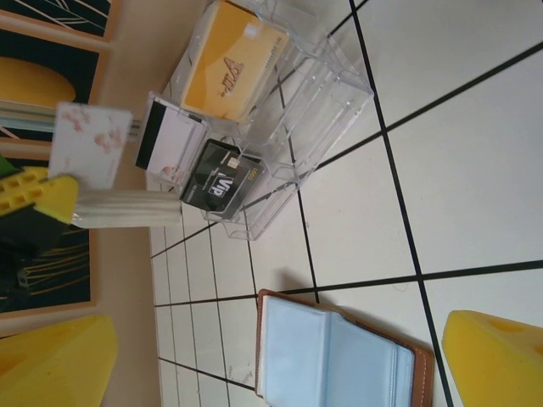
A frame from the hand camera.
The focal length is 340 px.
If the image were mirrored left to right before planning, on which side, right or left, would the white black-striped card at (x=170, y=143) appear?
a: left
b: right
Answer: b
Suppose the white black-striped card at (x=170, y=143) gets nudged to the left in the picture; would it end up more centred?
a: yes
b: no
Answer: b
